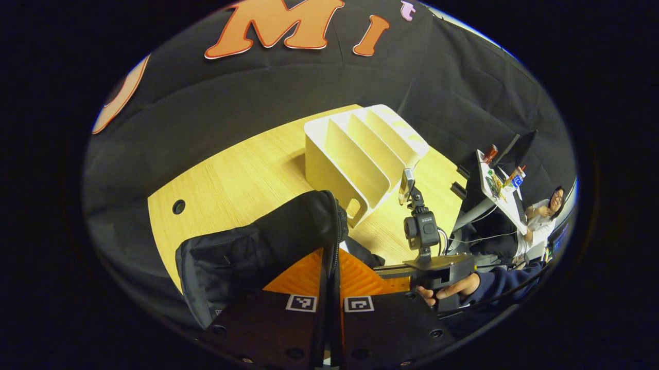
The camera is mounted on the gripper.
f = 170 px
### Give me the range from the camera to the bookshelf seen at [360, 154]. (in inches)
Looks like 14.9 inches.

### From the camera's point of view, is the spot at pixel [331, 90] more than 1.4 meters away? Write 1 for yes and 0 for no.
0

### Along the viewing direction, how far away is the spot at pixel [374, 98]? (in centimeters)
86.6 centimeters.

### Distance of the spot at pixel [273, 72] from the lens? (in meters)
0.374 meters.

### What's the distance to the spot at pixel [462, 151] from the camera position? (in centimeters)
Around 102.1 centimeters.

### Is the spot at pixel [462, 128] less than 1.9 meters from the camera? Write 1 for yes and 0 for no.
1

